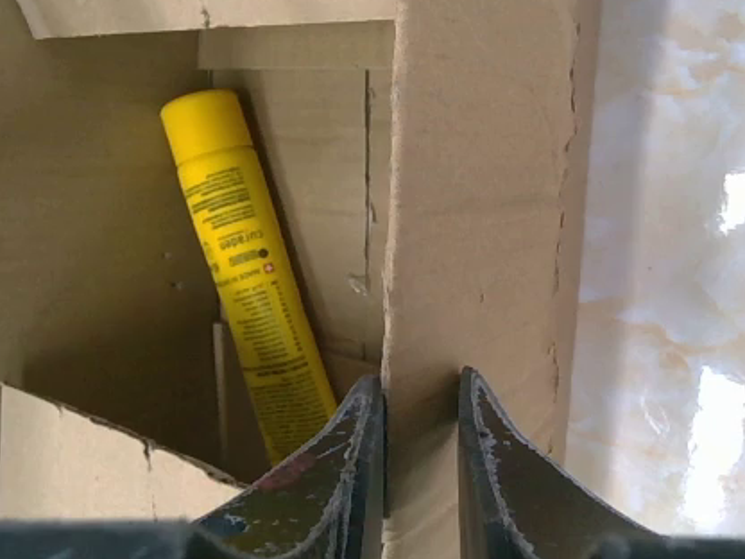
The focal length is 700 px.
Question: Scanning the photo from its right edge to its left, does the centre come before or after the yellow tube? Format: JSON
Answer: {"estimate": "before"}

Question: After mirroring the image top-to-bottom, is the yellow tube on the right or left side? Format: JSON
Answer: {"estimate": "left"}

